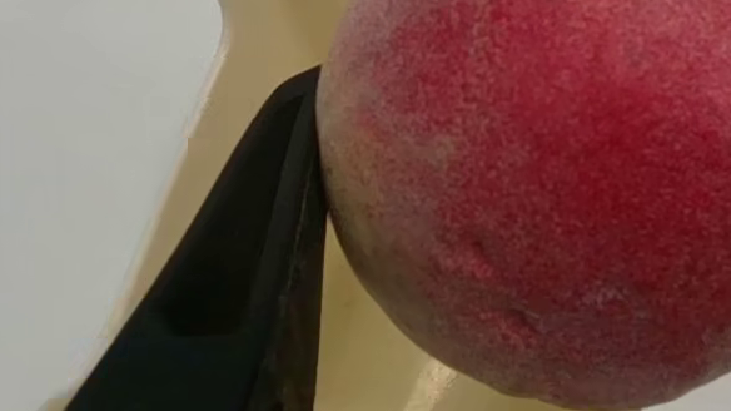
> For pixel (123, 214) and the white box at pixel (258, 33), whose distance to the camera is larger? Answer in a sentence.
Of the two, pixel (123, 214) and the white box at pixel (258, 33), the farther is pixel (123, 214).
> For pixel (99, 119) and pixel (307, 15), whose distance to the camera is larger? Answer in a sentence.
Of the two, pixel (99, 119) and pixel (307, 15), the farther is pixel (99, 119).
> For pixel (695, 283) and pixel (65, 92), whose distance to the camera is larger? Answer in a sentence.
Of the two, pixel (695, 283) and pixel (65, 92), the farther is pixel (65, 92).
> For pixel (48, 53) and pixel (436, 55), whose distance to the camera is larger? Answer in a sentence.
Of the two, pixel (48, 53) and pixel (436, 55), the farther is pixel (48, 53).
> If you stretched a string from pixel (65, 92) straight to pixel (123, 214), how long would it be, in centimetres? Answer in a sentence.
In the real scene, pixel (65, 92) and pixel (123, 214) are separated by 5.4cm, point to point.
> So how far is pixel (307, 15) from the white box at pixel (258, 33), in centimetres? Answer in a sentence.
The distance from pixel (307, 15) to the white box at pixel (258, 33) is 1.2cm.
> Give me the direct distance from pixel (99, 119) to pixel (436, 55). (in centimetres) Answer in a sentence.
From pixel (99, 119) to pixel (436, 55) it is 24.3cm.
